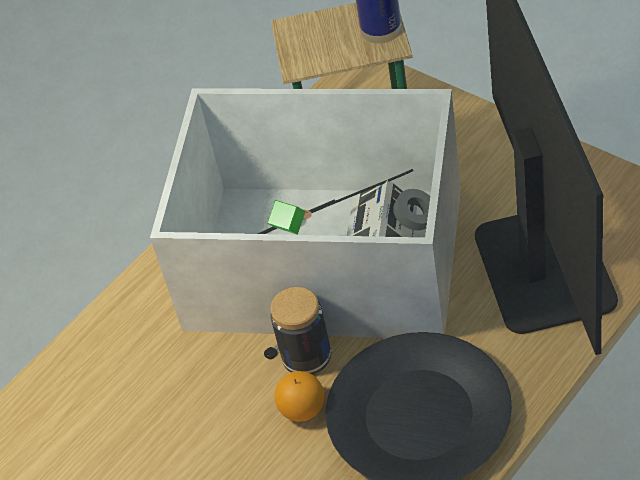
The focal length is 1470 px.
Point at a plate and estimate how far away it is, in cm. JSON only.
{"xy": [418, 408], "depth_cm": 208.8}
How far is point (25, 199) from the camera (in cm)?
353.6
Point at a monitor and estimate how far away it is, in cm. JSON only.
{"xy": [542, 197], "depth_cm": 206.0}
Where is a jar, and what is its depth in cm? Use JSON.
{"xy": [300, 330], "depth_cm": 207.2}
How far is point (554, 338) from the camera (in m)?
2.139
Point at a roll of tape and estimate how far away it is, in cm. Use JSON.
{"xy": [407, 214], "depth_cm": 220.5}
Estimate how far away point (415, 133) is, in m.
2.254
